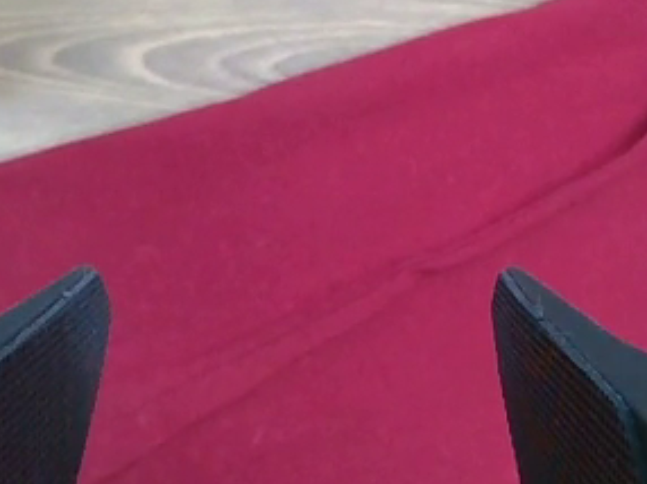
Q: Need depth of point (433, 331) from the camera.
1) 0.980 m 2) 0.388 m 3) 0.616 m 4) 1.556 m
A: 2) 0.388 m
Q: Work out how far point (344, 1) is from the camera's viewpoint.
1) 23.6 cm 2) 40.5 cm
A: 2) 40.5 cm
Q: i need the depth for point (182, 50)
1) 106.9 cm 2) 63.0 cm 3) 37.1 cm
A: 3) 37.1 cm
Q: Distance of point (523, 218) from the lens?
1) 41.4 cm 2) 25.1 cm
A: 1) 41.4 cm
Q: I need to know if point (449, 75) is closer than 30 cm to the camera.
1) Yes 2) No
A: 2) No
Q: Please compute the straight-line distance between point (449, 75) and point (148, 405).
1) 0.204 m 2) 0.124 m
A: 1) 0.204 m
